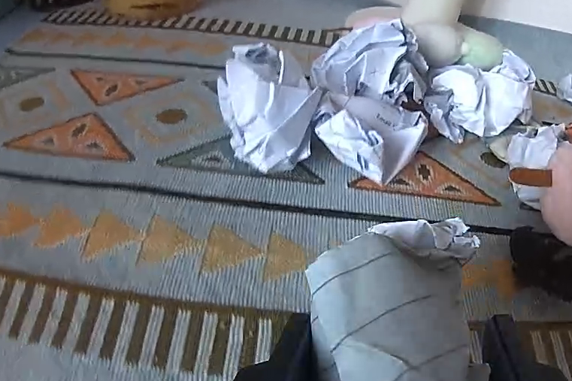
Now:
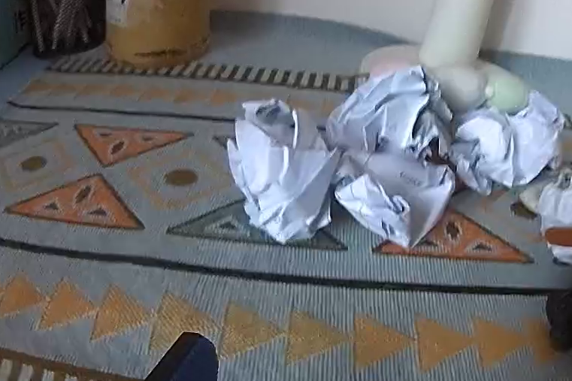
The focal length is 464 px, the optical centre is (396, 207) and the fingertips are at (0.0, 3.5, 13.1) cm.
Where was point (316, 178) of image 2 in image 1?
[298, 112]
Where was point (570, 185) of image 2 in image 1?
[537, 134]
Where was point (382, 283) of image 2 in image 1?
[356, 214]
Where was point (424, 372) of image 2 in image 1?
[393, 295]
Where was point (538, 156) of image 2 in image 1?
[508, 109]
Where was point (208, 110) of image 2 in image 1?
[199, 58]
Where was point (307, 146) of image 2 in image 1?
[291, 84]
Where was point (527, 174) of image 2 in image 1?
[497, 126]
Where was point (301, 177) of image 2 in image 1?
[284, 111]
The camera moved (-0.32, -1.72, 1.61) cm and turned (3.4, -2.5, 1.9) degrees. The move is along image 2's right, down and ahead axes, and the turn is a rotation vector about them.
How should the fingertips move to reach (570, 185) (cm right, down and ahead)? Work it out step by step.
In image 1: (537, 134)
Lens distortion: too large to triangulate
Depth ≈ 23.6 cm
Right of the camera ≈ 9.3 cm
Down from the camera ≈ -1.2 cm
Offset = (right, down, depth) − fingertips = (9.3, -1.2, 23.6) − (0.0, 3.5, 13.1) = (9.3, -4.7, 10.5) cm
Would the fingertips close on that exact spot? no
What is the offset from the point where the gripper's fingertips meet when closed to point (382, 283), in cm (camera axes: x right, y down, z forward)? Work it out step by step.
In image 1: (356, 214)
Lens distortion: small
With the camera's turn undone = (356, 214) rotated by (-3.4, 2.5, -1.9) degrees = (377, 243)
Parallax in y = 243 − 283 = -40 px
Pixels from centre = 243 − 207 = 36 px
Depth = (focal length × move down − pixels from centre × move ahead) ÷ parallax = (464 × (-1.72) − 36 × 1.61) ÷ (-40) = (-798.08 − 57.96) ÷ (-40) = -856.04 ÷ (-40) = 21.4 cm
Right of the camera = (x − centre x) × depth ÷ focal length = (382 − 396) × 21.4 ÷ 464 = -0.6 cm
Down from the camera = (y − centre y) × depth ÷ focal length = (283 − 207) × 21.4 ÷ 464 = 3.5 cm
Offset = (right, down, depth) − fingertips = (-0.6, 3.5, 21.4) − (0.0, 3.5, 13.1) = (-0.6, 0.0, 8.3) cm
Would the fingertips close on that exact spot? no
